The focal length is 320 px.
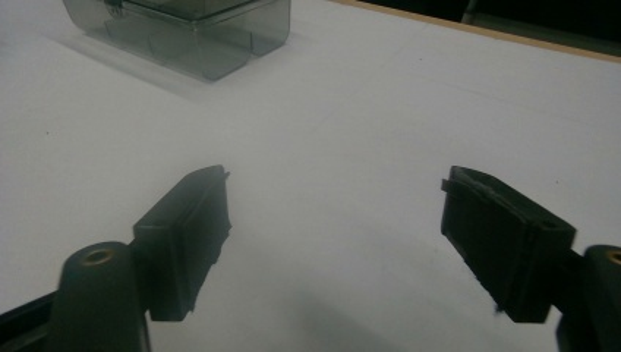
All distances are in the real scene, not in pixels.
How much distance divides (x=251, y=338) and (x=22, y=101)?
0.242 metres

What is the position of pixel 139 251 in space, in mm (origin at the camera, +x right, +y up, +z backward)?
(-34, -15, -64)

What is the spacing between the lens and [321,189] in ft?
0.589

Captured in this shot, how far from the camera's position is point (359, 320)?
12.8cm

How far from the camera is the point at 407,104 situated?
252mm

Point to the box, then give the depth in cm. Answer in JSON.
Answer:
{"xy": [191, 25], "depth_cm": 22.5}

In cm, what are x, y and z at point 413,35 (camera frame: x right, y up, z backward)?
(11.9, 16.0, -36.3)

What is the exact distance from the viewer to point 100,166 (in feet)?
0.603

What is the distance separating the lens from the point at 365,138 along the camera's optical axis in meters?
0.217

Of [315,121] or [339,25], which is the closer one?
[315,121]

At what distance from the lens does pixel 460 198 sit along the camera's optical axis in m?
0.088

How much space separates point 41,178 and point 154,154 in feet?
0.192

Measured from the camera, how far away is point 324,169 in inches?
7.55

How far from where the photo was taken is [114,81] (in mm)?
256

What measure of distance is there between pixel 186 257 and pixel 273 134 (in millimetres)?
154

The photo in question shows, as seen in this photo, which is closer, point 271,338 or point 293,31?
point 271,338

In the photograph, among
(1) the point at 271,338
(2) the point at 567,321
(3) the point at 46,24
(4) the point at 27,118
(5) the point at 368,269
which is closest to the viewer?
(2) the point at 567,321

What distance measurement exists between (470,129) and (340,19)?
0.239m
